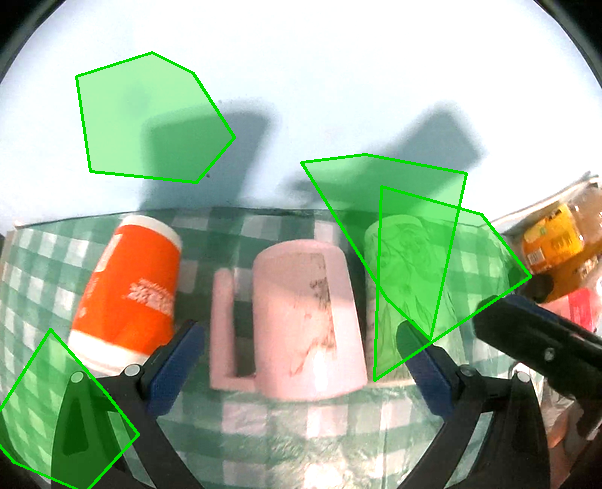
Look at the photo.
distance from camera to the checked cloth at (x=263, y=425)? About 15 centimeters from the camera.
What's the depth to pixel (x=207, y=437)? The camera is 13 centimeters from pixel (x=207, y=437).
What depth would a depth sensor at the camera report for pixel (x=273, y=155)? Depth: 16 centimeters.
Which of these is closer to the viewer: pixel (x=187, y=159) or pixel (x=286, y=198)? I'd say pixel (x=187, y=159).
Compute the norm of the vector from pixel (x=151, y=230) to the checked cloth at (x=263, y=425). roughly 17 centimeters
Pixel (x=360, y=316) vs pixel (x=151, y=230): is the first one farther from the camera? yes
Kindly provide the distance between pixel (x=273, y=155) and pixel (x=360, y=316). That's roughly 15 centimeters.
